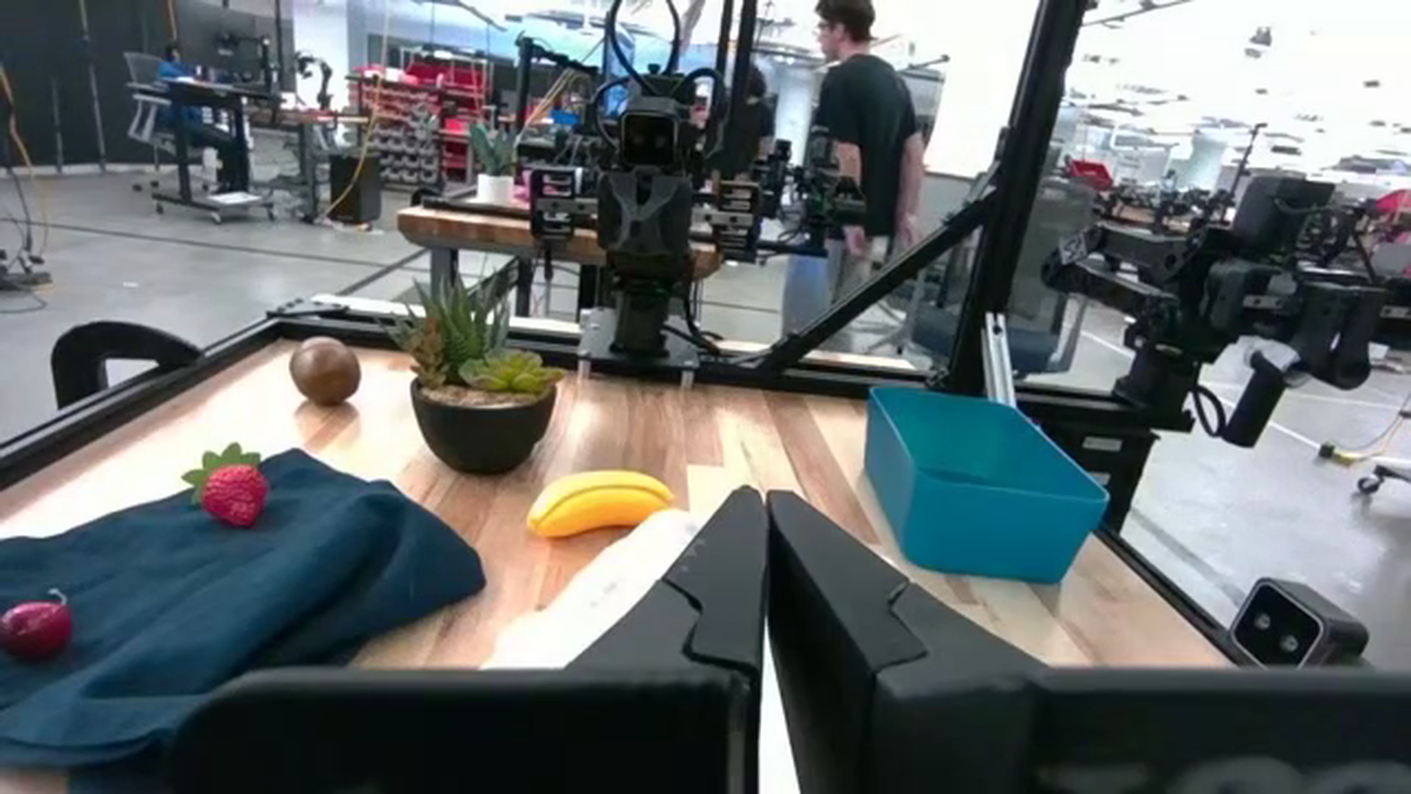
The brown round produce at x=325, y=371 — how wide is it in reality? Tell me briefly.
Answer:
Measured across, the brown round produce at x=325, y=371 comes to 5.6 cm.
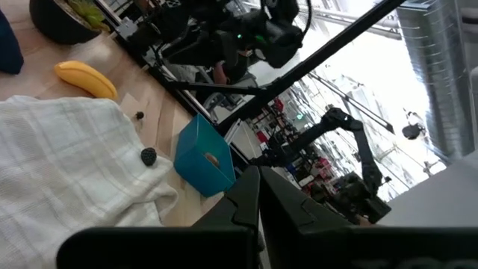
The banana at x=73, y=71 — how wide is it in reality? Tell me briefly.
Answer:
Measured across, the banana at x=73, y=71 comes to 3.6 cm.
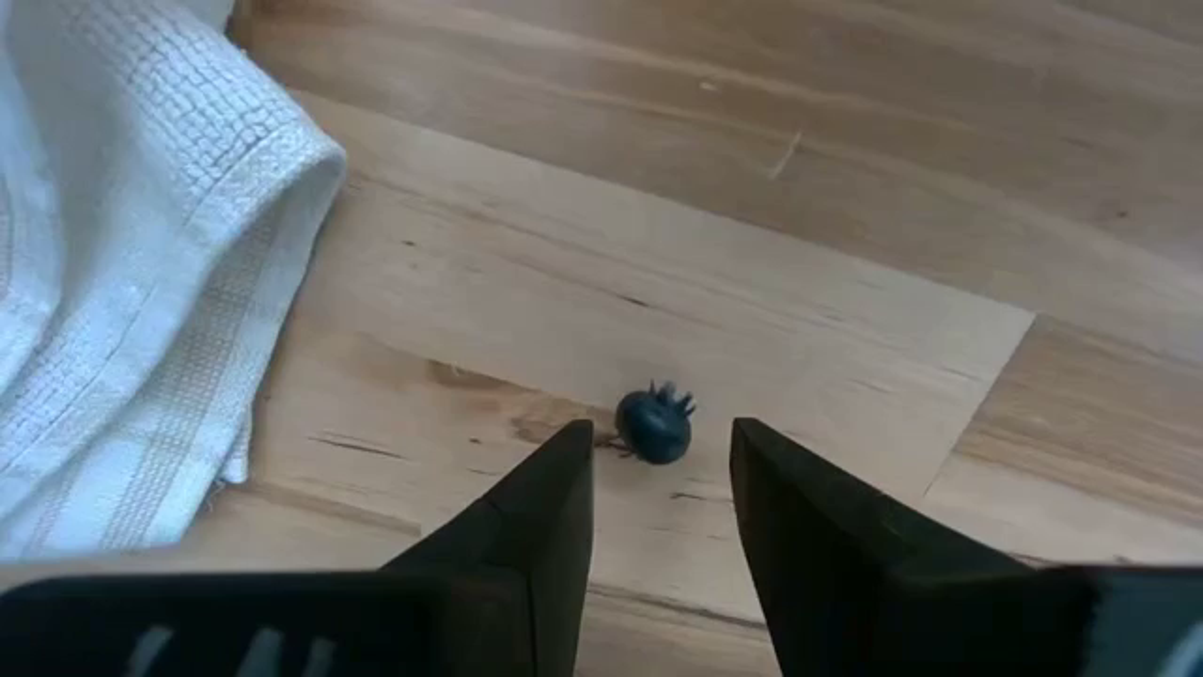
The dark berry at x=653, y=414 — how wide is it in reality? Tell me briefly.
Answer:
Measured across, the dark berry at x=653, y=414 comes to 1.3 cm.
